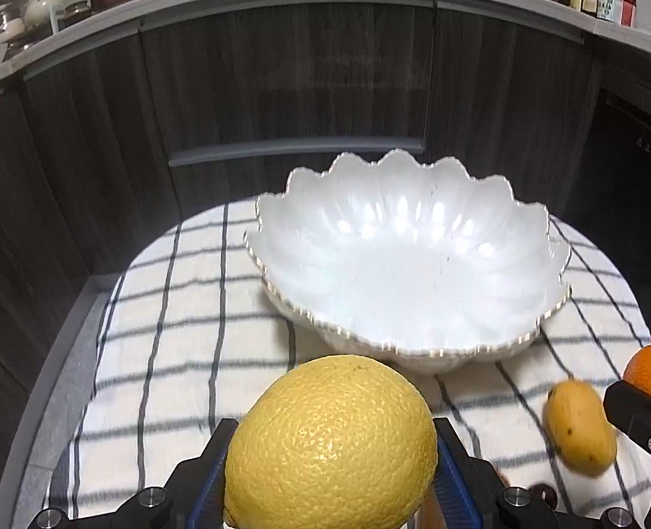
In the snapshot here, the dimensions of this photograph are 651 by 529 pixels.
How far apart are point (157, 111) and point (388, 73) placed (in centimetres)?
50.0

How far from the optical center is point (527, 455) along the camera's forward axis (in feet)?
0.693

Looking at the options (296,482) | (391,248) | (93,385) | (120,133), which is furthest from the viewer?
(120,133)

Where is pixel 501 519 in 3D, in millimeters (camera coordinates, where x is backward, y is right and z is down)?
(-58, 37, 51)

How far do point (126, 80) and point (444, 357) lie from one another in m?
0.836

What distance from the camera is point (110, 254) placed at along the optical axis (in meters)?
0.979

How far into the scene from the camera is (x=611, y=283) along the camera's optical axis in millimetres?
348

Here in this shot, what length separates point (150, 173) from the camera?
0.827m

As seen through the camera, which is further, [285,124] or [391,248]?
[285,124]

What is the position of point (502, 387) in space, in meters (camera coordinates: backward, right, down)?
(-0.258, 0.140, 0.092)

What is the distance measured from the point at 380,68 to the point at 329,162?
24.3 centimetres

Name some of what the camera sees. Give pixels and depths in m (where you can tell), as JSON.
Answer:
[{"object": "white scalloped bowl", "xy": [411, 276], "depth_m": 0.350}, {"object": "yellow mango", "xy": [580, 428], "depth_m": 0.193}, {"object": "checked cloth", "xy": [167, 343], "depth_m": 0.303}, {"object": "dark cherry", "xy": [544, 494]}, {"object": "large yellow lemon", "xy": [331, 455], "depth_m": 0.070}]

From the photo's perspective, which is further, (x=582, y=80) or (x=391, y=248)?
(x=582, y=80)

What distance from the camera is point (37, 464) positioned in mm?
623

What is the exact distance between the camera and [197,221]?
459 mm

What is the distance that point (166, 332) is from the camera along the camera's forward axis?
313 millimetres

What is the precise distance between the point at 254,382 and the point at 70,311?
95.1 centimetres

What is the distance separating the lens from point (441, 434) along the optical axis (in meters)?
0.092
